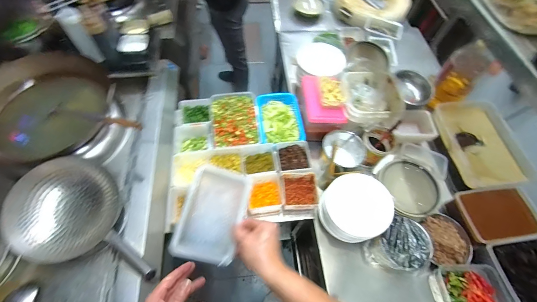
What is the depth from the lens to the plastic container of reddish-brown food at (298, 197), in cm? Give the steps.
Opposite edges: (300, 172), (300, 216)
Physical size parallel to the image plane: about 15.2 cm
Apparent size = 216 - 172 = 44 px
Focal length: about 250 px
Distance = focal length * physical size / apparent size = 250 * 15.2 / 44 = 86.4 cm
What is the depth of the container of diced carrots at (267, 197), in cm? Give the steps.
Opposite edges: (267, 172), (266, 215)
Physical size parallel to the image plane: about 14.5 cm
Apparent size = sqrt((267 - 266)^2 + (215 - 172)^2) = 43 px
Distance = focal length * physical size / apparent size = 250 * 14.5 / 43 = 84.3 cm
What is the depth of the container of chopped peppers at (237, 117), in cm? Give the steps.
Opposite edges: (236, 93), (236, 146)
Physical size parallel to the image plane: about 20.2 cm
Apparent size = 146 - 93 = 53 px
Distance = focal length * physical size / apparent size = 250 * 20.2 / 53 = 95.3 cm
